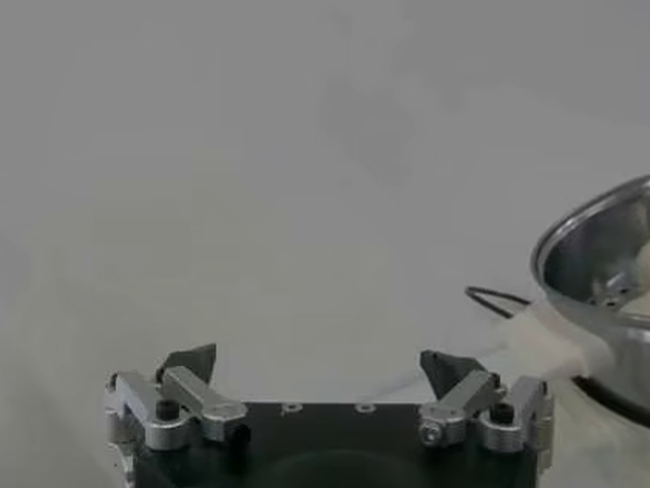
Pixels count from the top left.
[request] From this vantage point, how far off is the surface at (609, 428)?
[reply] about 326mm
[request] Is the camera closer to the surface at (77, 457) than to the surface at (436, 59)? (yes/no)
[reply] no
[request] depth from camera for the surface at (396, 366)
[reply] about 723mm
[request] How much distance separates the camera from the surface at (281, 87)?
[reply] about 632mm
